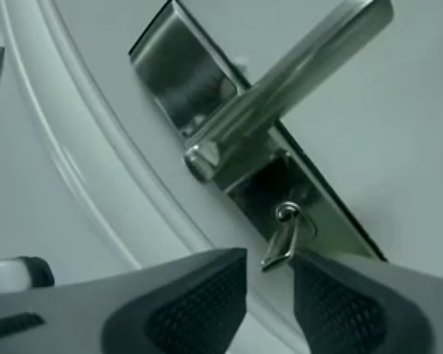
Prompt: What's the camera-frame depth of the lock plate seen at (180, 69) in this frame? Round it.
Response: 17 centimeters.

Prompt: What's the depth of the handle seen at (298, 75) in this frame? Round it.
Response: 9 centimeters.

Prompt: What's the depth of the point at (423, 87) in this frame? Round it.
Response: 11 centimeters.

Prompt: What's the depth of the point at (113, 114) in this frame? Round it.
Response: 24 centimeters.

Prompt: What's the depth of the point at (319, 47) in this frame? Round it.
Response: 8 centimeters.

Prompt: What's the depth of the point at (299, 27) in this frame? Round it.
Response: 13 centimeters.

